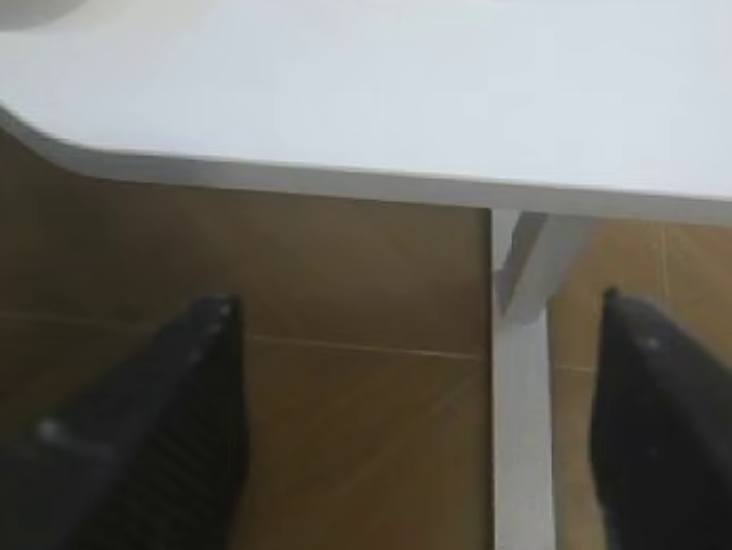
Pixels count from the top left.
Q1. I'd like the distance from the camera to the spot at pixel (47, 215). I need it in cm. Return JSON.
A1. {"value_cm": 117.8}

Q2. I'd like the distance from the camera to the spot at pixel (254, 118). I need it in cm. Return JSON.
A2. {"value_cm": 30.8}

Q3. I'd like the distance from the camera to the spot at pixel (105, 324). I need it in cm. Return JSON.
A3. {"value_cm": 112.9}

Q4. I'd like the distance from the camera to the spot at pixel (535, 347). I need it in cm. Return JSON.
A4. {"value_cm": 110.9}

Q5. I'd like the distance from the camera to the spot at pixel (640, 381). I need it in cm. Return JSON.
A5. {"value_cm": 10.1}

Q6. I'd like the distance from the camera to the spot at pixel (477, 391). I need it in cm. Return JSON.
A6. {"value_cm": 110.7}

